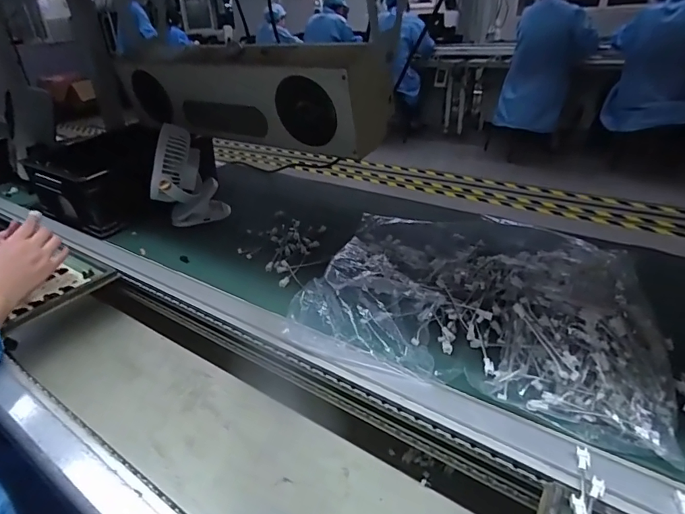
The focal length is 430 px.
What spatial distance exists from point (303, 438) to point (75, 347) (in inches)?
17.83

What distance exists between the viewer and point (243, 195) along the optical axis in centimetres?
93.3

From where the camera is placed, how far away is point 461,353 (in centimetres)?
52.4

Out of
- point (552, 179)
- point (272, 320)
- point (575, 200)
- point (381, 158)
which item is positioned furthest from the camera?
point (381, 158)

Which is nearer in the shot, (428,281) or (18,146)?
(428,281)

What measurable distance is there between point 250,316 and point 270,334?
0.041 m

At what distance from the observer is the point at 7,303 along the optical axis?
22.29 inches

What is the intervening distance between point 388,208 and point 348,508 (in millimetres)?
528

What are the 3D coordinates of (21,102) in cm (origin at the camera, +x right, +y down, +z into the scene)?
(-77.7, -37.3, 97.7)

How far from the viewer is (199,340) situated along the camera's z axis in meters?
0.619

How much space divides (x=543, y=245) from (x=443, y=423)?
31.1cm

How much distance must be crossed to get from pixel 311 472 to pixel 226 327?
0.214 metres

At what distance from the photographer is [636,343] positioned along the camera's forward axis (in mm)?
468

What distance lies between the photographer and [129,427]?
0.543m

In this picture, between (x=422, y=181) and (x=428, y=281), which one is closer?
(x=428, y=281)

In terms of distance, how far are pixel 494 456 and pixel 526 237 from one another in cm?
32.6

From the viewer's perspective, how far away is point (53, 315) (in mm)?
748

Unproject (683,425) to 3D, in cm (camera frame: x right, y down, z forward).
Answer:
(31.0, 15.5, 43.0)

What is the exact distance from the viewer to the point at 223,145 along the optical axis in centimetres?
146.8

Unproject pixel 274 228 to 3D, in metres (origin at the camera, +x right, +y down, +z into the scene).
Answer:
(-0.129, -0.053, 0.792)

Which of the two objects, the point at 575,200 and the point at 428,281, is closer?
the point at 428,281

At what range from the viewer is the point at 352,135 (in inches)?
26.43

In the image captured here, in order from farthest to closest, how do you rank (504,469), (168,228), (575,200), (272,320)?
(575,200) → (168,228) → (272,320) → (504,469)
